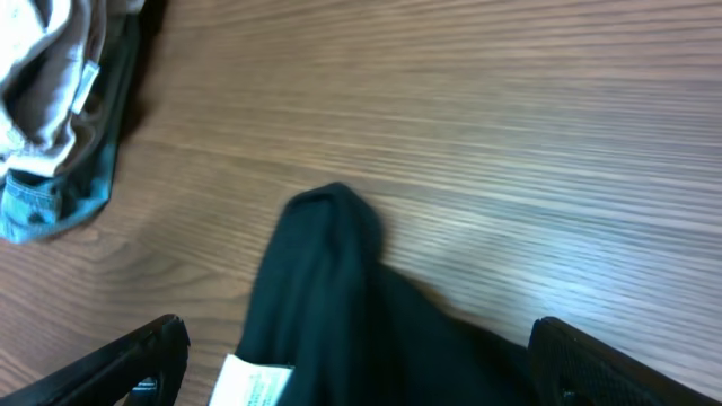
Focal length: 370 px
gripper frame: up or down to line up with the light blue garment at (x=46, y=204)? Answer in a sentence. Move the gripper down.
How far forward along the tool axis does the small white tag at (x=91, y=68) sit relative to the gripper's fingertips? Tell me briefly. About 22.4 cm.
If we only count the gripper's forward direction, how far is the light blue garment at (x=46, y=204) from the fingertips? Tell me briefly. Still 18.3 cm.
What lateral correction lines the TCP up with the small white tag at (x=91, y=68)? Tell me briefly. About 20.7 cm to the left, I think.
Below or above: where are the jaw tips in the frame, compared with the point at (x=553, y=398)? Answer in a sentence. In the frame, the jaw tips are above the point at (x=553, y=398).
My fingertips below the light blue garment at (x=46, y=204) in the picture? Yes.
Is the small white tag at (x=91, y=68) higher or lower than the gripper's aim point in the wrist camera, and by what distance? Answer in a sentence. Moving 4.9 cm up aligns it.
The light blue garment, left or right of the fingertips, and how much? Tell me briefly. About 24.5 cm to the left.
